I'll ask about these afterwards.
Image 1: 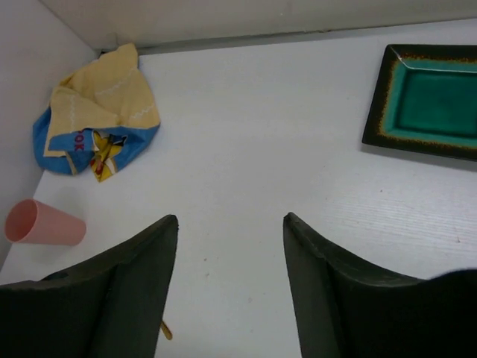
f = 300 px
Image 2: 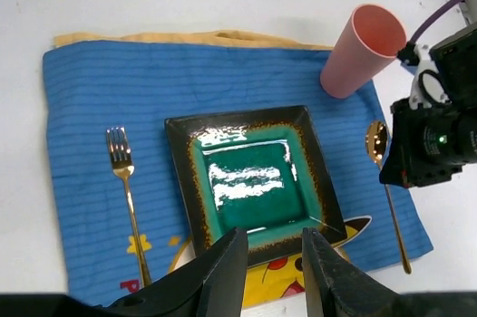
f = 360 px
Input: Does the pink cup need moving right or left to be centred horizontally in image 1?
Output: right
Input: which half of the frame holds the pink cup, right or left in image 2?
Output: right
